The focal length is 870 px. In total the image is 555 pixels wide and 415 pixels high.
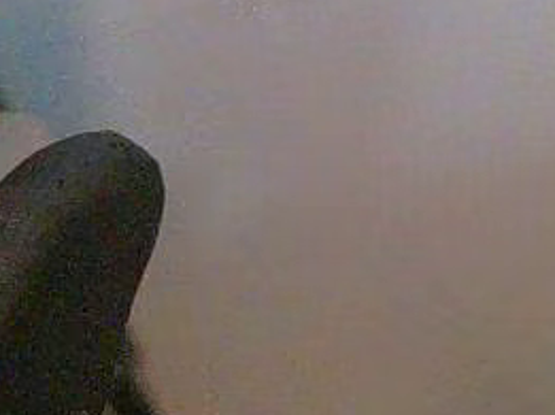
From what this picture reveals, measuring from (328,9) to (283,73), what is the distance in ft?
0.139

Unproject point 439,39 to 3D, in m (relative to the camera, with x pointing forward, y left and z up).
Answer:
(0.448, -0.085, 0.088)

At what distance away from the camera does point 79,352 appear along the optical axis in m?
0.080

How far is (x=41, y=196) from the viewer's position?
8.2 centimetres

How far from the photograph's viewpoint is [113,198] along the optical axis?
0.089 m

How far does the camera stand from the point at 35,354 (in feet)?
0.236

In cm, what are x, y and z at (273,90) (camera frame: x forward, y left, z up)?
(45.5, 0.2, 6.1)

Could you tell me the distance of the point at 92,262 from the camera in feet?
0.272

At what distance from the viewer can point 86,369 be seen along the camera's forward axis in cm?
8.1

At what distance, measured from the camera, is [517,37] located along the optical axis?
1.483ft

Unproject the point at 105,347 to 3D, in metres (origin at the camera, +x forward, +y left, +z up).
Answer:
(0.086, 0.016, -0.013)

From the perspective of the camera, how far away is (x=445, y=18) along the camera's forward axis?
43.9 centimetres

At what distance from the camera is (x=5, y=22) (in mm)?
398
